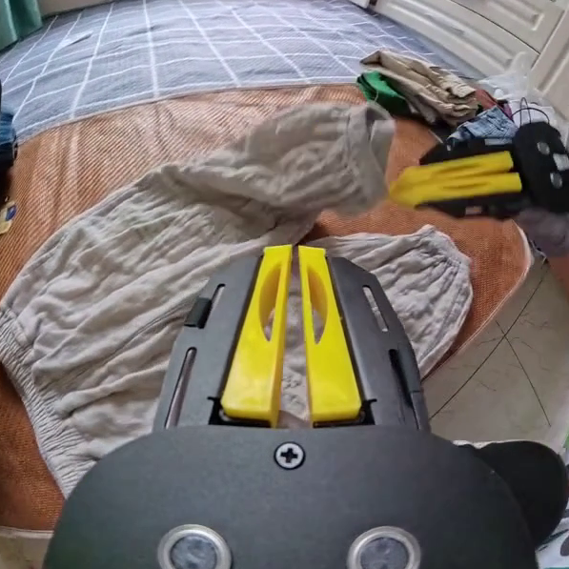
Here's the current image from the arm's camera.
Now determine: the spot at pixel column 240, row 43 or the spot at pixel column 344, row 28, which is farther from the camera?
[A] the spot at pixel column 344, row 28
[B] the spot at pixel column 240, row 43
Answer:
A
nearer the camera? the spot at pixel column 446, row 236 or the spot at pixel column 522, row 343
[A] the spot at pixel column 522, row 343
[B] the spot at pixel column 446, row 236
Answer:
B
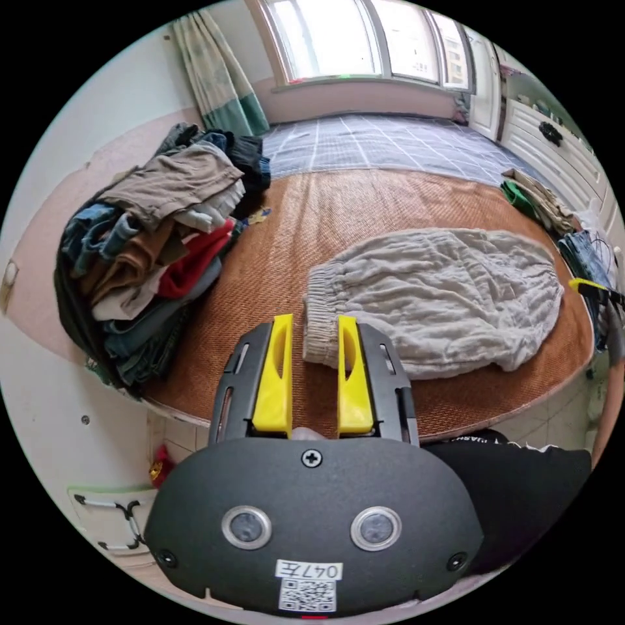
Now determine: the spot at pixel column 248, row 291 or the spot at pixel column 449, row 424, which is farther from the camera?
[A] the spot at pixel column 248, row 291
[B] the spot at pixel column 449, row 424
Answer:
A
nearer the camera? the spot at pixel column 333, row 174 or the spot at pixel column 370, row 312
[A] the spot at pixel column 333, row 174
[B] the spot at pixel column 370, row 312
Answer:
B
